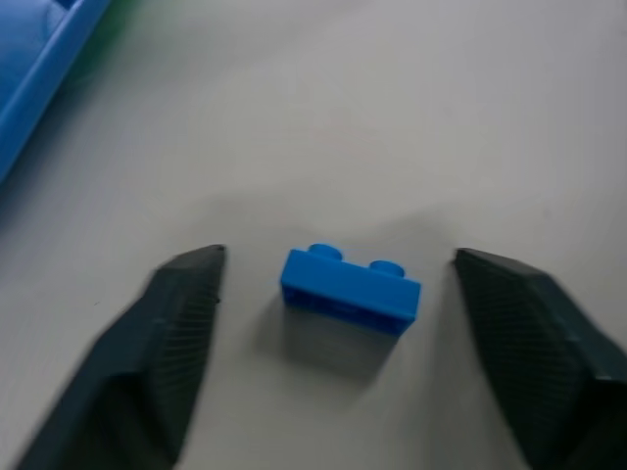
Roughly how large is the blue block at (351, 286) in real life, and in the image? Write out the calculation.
True span ≈ 3.0 cm
Endpoints: (285, 267), (416, 305)
Span in the image = √((416 - 285)² + (305 - 267)²) = 136 px
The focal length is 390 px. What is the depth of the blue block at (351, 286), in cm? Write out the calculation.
Distance from the camera = focal length × true span / span in the image = 390 × 3.0 / 136 = 8.6 cm
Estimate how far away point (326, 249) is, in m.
0.094
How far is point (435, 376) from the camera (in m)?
0.092
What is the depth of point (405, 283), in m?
0.086
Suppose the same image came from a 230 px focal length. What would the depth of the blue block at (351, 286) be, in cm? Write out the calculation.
Distance from the camera = focal length × true span / span in the image = 230 × 3.0 / 136 = 5.1 cm
